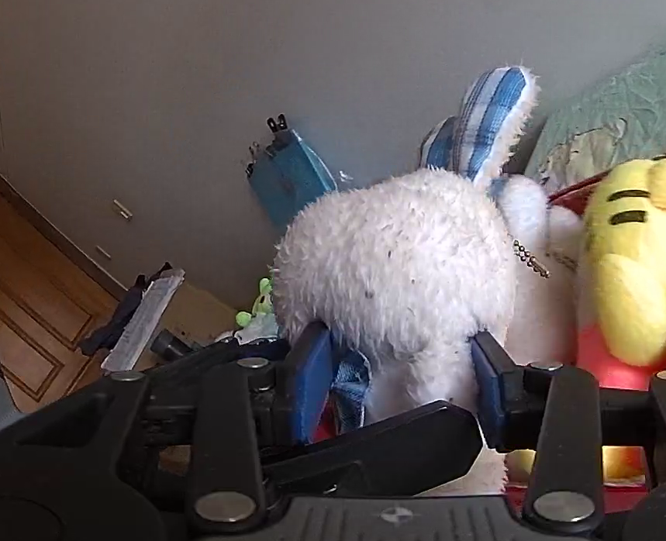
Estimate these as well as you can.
<question>What distance is the surface at 543,379 from the camera at, in m?</question>
<answer>0.099</answer>
<question>please estimate depth for the surface at 75,56
Report lengths in m.</question>
<answer>1.302</answer>
<question>The surface at 161,284 vs the surface at 440,222: how much deeper into the scene is the first, in m?</question>
<answer>1.346</answer>
<question>I'd like the distance from the camera to the surface at 614,257. Report lengths in m.</question>
<answer>0.215</answer>
<question>In this picture, how far from the camera is the surface at 40,223, in m?</question>
<answer>2.552</answer>
